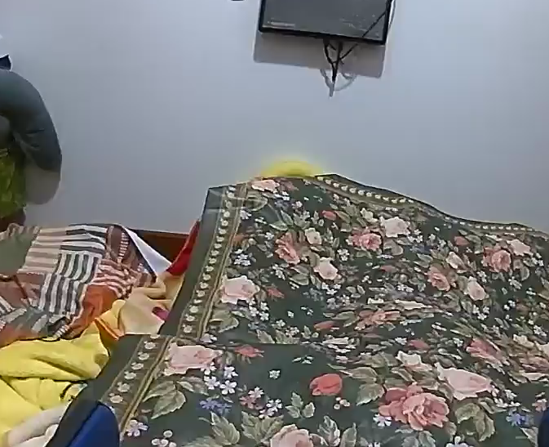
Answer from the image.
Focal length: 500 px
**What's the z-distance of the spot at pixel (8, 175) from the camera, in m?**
roughly 1.59 meters

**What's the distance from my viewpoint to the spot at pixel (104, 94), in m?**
roughly 1.64 meters

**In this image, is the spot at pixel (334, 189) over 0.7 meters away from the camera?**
yes

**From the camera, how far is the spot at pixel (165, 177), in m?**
roughly 1.72 meters

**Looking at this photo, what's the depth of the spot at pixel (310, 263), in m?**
roughly 0.80 meters

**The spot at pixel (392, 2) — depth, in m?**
roughly 1.47 meters

